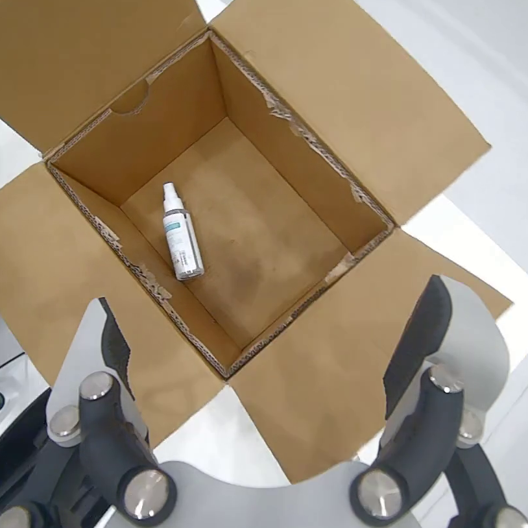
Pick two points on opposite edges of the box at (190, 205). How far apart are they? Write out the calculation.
True size ≈ 47.7 cm
Edges: (31, 359), (378, 26)
Size in pixels = √((378 - 31)² + (359 - 26)²) = 481 px
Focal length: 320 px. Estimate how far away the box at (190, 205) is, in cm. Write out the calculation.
Depth = focal length × true size / size in pixels = 320 × 47.7 / 481 = 31.7 cm
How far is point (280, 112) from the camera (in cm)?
33.6
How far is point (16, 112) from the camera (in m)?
0.281
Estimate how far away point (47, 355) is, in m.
0.288
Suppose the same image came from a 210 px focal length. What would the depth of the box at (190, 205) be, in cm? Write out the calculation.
Depth = focal length × true size / size in pixels = 210 × 47.7 / 481 = 20.8 cm
